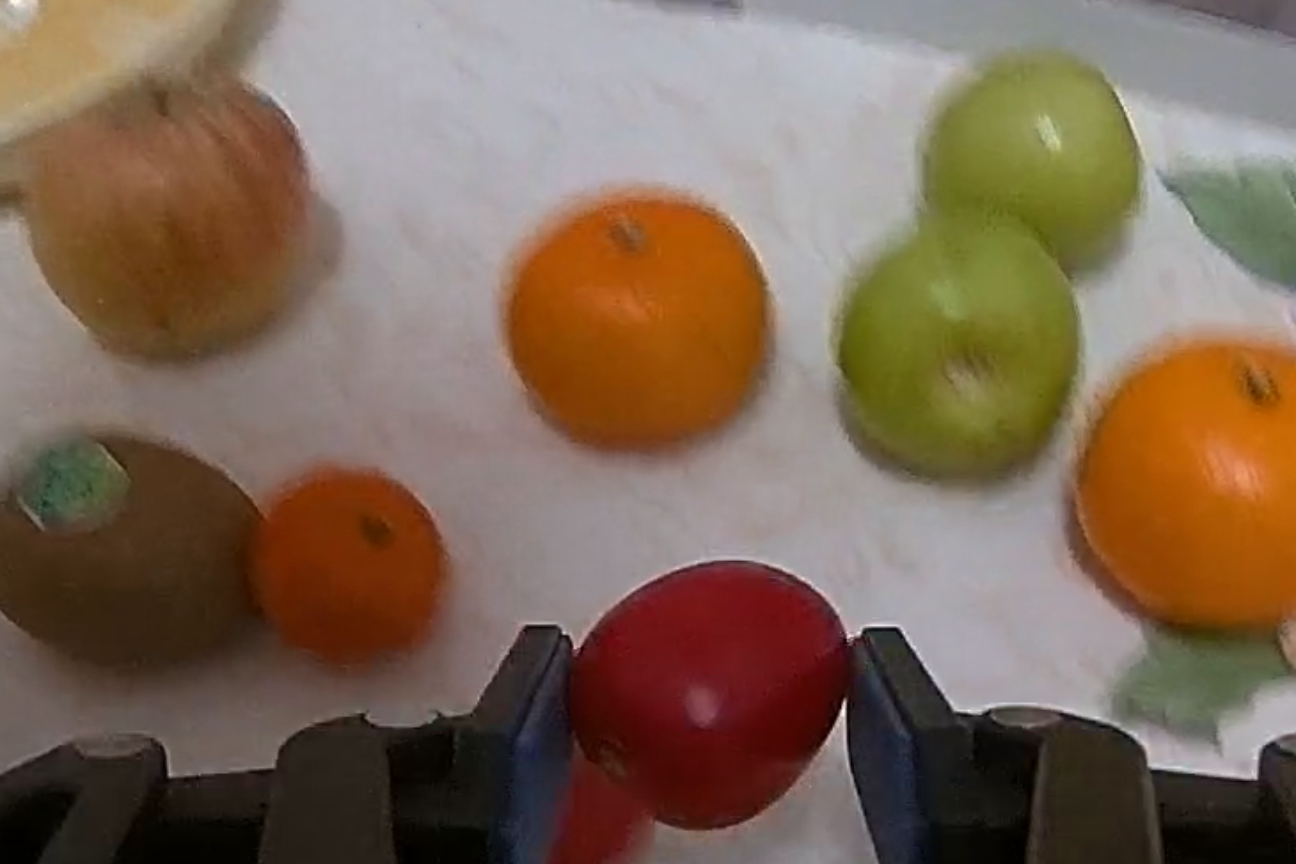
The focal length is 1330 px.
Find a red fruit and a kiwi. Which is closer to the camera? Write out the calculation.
Red fruit: at (712, 694), depth ≈ 13.0 cm
Kiwi: at (118, 552), depth ≈ 23.7 cm
Compare the depths: 13.0 < 23.7
Closer to the camera: red fruit
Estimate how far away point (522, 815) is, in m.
0.100
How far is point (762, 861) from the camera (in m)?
0.223
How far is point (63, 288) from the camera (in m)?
0.296
